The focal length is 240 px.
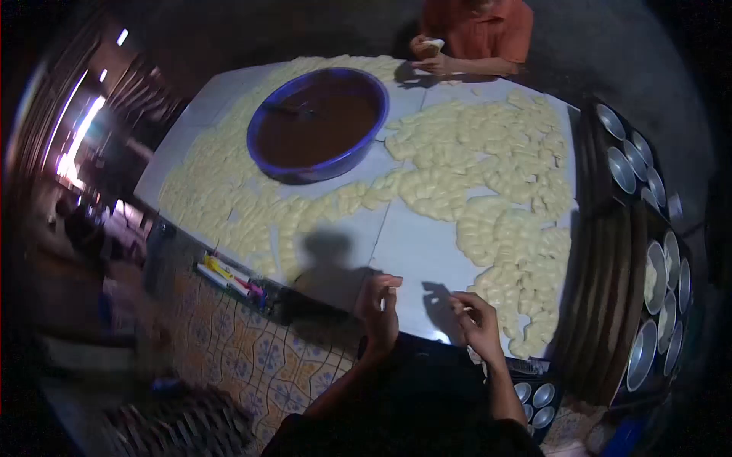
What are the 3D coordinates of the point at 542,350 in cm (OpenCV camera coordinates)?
(46.9, 32.2, 42.8)

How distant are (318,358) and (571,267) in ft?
4.745

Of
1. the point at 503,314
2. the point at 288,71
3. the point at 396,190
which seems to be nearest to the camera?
the point at 503,314

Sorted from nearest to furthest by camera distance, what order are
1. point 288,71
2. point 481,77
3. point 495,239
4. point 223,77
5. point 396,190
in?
1. point 495,239
2. point 396,190
3. point 481,77
4. point 288,71
5. point 223,77

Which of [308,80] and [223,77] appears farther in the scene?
[223,77]

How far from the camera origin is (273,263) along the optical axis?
0.612m

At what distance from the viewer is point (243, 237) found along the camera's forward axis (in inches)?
25.08

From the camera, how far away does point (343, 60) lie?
831mm

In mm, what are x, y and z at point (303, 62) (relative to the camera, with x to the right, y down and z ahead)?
(-319, -855, 938)

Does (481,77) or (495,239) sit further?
(481,77)

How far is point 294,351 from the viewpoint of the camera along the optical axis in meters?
1.366

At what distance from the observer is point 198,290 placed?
1579 millimetres

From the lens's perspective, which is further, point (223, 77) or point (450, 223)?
point (223, 77)

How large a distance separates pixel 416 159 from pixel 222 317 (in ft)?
5.834

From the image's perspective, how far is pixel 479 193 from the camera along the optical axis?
0.565 metres

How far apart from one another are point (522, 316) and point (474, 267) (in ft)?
0.626

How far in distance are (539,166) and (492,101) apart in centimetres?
29.7

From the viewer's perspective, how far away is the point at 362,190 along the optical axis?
63.0cm

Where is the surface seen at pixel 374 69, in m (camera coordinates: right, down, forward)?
(0.034, -0.645, 0.782)

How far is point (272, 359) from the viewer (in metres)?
1.351

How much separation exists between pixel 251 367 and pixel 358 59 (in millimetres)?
1976

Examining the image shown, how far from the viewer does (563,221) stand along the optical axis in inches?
19.73

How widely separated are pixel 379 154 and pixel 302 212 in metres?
0.278
